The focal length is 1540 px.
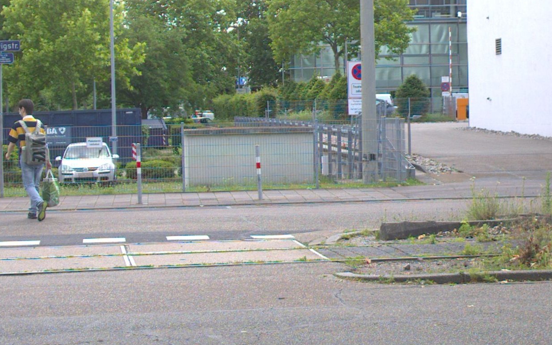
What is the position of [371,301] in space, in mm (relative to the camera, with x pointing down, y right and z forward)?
(1005, 754, 12087)

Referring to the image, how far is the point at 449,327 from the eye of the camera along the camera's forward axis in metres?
10.5

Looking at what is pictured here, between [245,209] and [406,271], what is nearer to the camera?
[406,271]

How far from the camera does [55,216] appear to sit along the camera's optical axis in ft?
77.0

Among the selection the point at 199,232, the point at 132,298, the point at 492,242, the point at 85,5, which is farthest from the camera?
the point at 85,5

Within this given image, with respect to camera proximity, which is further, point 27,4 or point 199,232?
point 27,4

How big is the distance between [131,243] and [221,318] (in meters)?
7.22

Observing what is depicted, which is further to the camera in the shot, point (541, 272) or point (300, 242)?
point (300, 242)

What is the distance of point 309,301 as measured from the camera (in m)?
12.1

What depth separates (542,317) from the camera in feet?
36.0

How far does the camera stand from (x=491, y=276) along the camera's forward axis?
13.1 m

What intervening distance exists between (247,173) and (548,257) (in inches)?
783

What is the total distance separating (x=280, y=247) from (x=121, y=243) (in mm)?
2017

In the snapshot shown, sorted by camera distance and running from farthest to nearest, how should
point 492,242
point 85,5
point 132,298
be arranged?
1. point 85,5
2. point 492,242
3. point 132,298

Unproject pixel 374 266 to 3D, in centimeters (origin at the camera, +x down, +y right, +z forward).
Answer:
(93, 98, 1532)

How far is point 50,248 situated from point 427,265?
4.83 m

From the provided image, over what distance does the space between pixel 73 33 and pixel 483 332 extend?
60.8m

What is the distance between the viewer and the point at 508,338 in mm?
9934

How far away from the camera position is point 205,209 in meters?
24.6

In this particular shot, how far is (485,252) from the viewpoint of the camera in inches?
617

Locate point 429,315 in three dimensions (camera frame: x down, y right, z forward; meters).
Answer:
(1.02, 1.10, 10.99)

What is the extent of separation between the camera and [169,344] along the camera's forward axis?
9.90 meters

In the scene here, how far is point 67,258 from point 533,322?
709 cm
